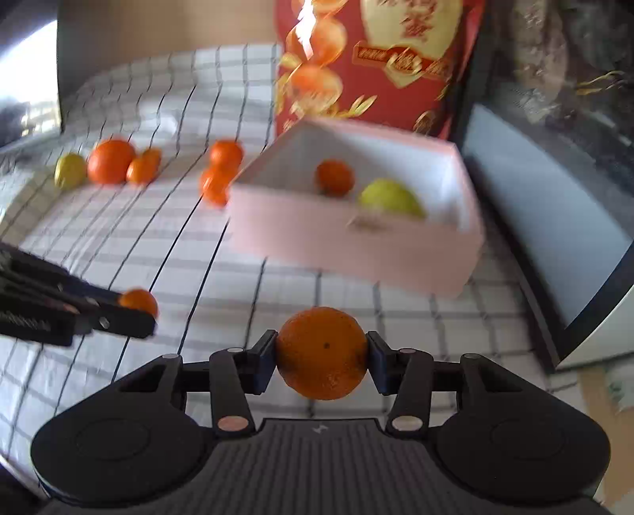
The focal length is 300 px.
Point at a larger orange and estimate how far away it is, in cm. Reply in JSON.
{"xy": [322, 353], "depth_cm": 10.9}
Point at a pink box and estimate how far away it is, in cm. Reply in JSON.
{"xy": [353, 238], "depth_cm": 21.7}
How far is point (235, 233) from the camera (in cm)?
24.6
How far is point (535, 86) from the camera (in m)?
0.25
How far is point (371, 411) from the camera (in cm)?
17.1
